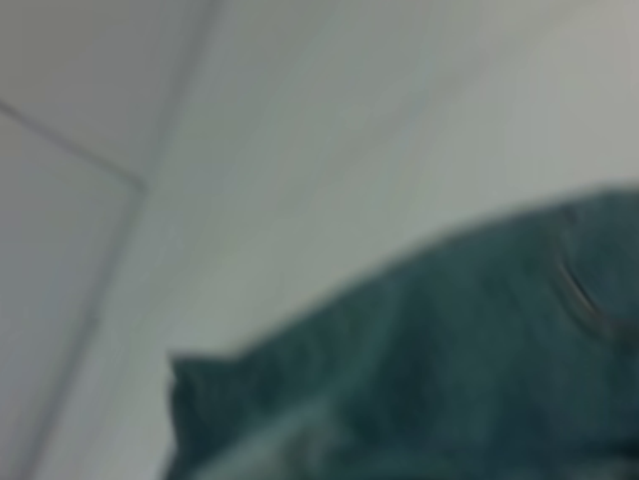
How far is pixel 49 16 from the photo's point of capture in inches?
46.90

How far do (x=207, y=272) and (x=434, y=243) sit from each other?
385 mm

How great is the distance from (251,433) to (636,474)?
13.27 inches

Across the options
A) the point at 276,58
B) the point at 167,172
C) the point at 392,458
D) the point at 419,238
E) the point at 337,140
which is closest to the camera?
the point at 392,458

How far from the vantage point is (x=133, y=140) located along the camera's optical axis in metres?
1.219

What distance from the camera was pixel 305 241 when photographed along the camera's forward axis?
0.721 meters

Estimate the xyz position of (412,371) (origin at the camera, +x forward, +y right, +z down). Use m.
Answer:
(0.489, 0.045, 0.063)

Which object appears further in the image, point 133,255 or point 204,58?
point 204,58

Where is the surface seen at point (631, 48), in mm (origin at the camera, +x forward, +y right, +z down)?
(500, 146, -89)

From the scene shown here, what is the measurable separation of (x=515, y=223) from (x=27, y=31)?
2.796ft

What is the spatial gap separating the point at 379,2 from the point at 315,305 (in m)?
0.303

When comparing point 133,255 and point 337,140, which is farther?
point 133,255

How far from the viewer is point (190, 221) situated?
3.229 ft

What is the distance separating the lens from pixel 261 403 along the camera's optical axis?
0.640 m

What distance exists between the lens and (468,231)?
0.496 meters

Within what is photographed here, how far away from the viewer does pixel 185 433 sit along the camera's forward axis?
27.67 inches

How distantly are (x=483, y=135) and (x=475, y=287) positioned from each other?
12.9 cm

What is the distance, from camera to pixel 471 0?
0.680 meters

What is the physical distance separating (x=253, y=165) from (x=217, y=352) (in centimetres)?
24.3

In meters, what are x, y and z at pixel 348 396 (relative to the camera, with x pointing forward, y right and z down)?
(0.515, 0.015, 0.079)

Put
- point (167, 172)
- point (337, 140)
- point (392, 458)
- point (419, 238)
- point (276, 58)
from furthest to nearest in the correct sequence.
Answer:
point (167, 172)
point (276, 58)
point (337, 140)
point (419, 238)
point (392, 458)

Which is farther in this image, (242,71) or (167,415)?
(242,71)

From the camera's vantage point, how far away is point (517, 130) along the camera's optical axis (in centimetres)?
54.8
